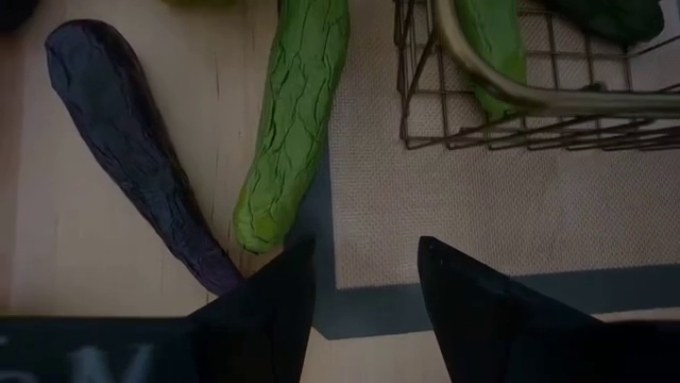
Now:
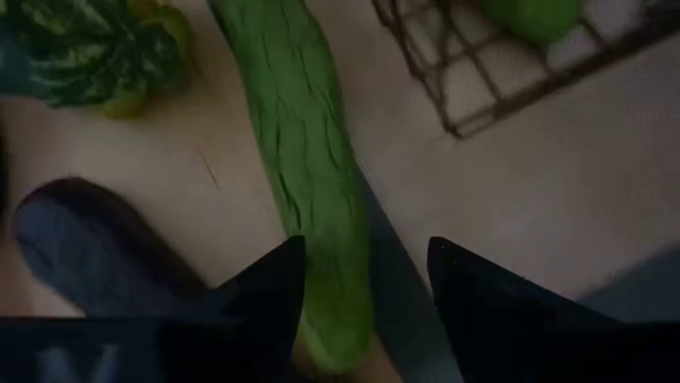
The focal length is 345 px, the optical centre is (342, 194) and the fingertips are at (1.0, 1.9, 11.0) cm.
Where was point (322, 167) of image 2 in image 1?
[305, 113]
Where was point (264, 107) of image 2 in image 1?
[284, 54]
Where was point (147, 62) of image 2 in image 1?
out of view
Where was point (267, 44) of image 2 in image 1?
[308, 13]
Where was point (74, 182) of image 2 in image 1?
[113, 31]
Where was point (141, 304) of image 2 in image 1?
[132, 143]
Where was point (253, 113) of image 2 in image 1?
[274, 53]
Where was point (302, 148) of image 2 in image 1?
[298, 95]
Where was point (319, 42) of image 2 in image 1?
[344, 32]
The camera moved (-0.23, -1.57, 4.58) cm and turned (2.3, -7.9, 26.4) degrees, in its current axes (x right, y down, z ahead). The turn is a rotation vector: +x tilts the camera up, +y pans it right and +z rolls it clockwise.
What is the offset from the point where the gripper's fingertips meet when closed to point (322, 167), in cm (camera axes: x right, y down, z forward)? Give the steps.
In image 1: (305, 113)
Lens distortion: small
With the camera's turn undone = (305, 113) rotated by (-2.3, 7.9, -26.4) degrees = (323, 142)
Parallax in y = 142 - 167 = -25 px
Pixels from centre = 142 - 194 = -52 px
Depth = (focal length * move down - pixels from centre * move ahead) / parallax = (345 * (-1.57) - (-52) * 4.58) / (-25) = (-541.65 - (-238.16)) / (-25) = -303.49 / (-25) = 12.1 cm
Right of the camera = (x - centre x) * depth / focal length = (322 - 342) * 12.1 / 345 = -0.7 cm
Down from the camera = (y - centre y) * depth / focal length = (167 - 194) * 12.1 / 345 = -0.9 cm
Offset = (right, down, depth) - fingertips = (-0.7, -0.9, 12.1) - (1.0, 1.9, 11.0) = (-1.7, -2.8, 1.1) cm
Is that point where the fingertips would close? no
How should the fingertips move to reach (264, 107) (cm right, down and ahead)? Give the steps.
In image 1: (284, 54)
Lens distortion: small
With the camera's turn undone = (284, 54) rotated by (-2.3, 7.9, -26.4) degrees = (280, 101)
Parallax in x = 280 - 264 = 16 px
Pixels from centre = 280 - 342 = -62 px
Depth = (focal length * move right - pixels from centre * move ahead) / parallax = (345 * (-0.23) - (-62) * 4.58) / 16 = (-79.35 - (-283.96)) / 16 = 204.61 / 16 = 12.8 cm
Right of the camera = (x - centre x) * depth / focal length = (264 - 342) * 12.8 / 345 = -2.9 cm
Down from the camera = (y - centre y) * depth / focal length = (107 - 194) * 12.8 / 345 = -3.2 cm
Offset = (right, down, depth) - fingertips = (-2.9, -3.2, 12.8) - (1.0, 1.9, 11.0) = (-3.9, -5.1, 1.8) cm
Is that point where the fingertips would close? no
